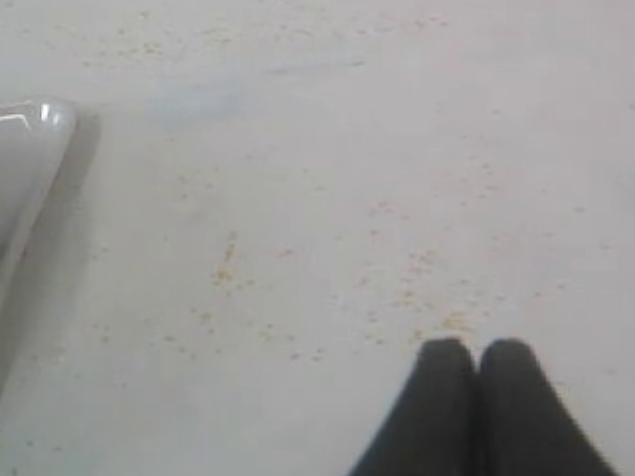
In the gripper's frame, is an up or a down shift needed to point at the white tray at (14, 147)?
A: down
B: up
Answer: A
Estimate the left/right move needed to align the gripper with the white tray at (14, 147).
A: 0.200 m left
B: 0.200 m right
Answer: A
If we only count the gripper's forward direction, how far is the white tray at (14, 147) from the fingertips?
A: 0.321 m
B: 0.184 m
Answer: A
